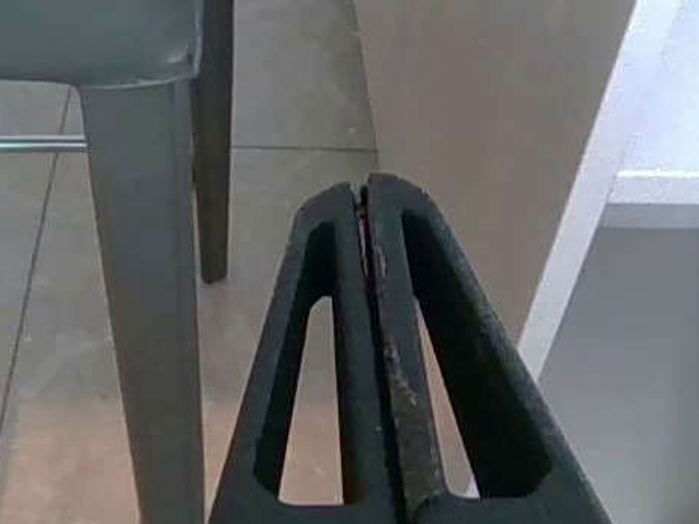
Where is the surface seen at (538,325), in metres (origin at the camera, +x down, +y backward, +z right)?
(0.032, -0.502, 0.095)

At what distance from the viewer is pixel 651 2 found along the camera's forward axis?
370 mm

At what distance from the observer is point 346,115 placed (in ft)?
3.959

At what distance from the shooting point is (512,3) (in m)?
0.533

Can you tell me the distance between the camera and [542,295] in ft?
1.590

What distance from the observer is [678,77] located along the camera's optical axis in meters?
0.489

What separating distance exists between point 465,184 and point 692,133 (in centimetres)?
19.5

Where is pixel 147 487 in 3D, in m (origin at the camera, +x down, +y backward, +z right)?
(0.121, -0.521, -0.109)

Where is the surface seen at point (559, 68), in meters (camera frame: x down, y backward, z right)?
(-0.089, -0.451, 0.096)

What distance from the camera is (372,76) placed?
1081 millimetres

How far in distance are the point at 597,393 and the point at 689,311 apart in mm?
133

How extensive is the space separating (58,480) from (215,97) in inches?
13.77

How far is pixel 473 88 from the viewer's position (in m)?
0.618

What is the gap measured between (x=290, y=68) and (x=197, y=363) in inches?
33.72

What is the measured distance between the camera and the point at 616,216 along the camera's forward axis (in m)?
0.921

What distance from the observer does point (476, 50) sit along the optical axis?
610 millimetres
